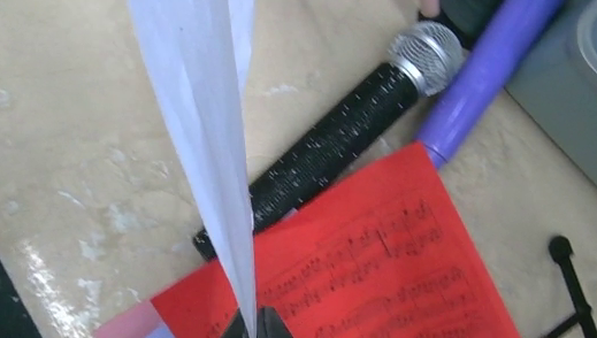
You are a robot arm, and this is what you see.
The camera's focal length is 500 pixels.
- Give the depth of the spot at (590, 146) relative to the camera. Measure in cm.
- approx. 37.2 cm
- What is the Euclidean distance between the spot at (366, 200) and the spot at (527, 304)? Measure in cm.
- approx. 16.7 cm
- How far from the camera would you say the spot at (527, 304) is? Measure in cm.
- approx. 40.2 cm
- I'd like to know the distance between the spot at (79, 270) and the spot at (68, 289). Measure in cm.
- approx. 1.5 cm
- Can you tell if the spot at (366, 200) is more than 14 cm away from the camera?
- yep
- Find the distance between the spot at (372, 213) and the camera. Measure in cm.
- approx. 35.4 cm
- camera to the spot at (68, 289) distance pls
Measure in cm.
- approx. 33.6 cm
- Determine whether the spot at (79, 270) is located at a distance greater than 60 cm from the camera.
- nope
